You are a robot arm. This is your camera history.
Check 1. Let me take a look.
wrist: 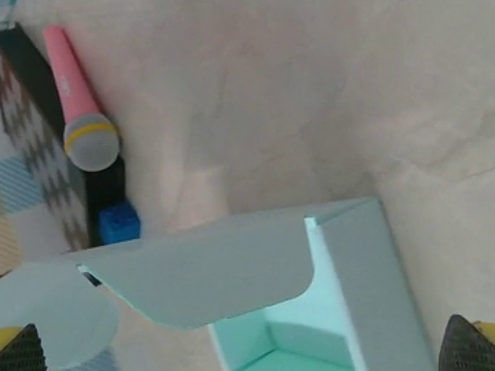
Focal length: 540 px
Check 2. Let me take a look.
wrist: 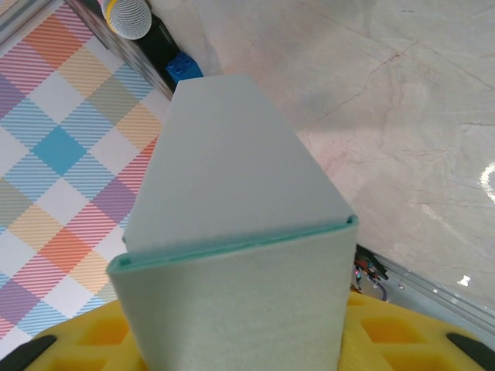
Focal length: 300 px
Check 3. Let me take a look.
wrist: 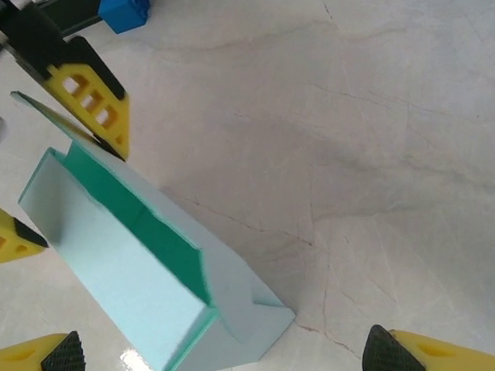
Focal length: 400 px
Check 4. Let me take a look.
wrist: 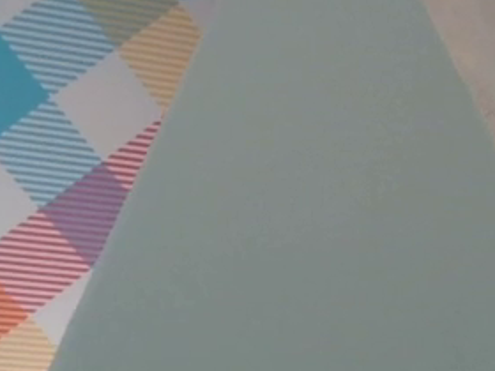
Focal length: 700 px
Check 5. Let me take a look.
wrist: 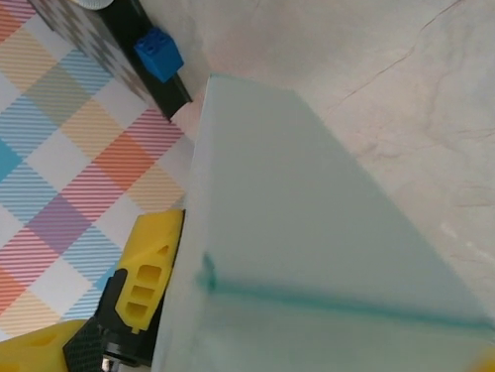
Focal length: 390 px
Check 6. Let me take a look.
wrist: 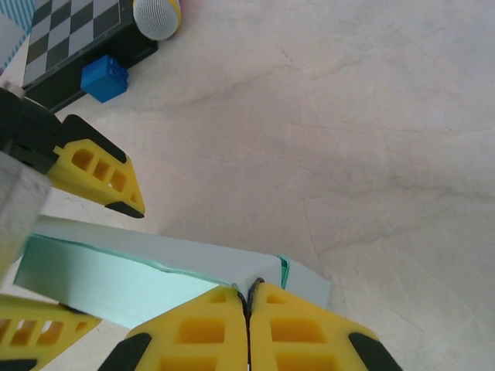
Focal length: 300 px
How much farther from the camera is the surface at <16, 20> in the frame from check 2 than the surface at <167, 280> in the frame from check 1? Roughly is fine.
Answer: 45 cm
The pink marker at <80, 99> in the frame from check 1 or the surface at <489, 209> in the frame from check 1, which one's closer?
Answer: The surface at <489, 209> in the frame from check 1
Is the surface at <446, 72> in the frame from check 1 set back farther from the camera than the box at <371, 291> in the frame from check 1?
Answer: No
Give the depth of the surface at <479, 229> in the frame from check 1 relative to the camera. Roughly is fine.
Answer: 22 cm
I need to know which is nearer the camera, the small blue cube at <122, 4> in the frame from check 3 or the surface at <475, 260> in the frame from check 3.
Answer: The surface at <475, 260> in the frame from check 3
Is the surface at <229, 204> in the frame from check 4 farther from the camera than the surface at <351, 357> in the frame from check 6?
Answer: Yes
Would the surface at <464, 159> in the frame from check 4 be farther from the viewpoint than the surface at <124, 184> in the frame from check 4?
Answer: No
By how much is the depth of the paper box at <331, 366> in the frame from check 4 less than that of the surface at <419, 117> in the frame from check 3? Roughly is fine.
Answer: 21 cm
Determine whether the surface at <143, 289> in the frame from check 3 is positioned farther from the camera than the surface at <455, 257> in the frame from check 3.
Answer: No
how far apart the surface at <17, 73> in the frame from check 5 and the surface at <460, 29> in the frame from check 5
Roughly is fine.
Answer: 75 cm
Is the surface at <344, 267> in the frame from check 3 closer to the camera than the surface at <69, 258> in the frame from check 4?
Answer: Yes
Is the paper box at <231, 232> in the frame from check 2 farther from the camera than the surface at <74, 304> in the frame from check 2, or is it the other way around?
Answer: The surface at <74, 304> in the frame from check 2
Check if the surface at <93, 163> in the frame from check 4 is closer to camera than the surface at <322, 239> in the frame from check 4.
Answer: No
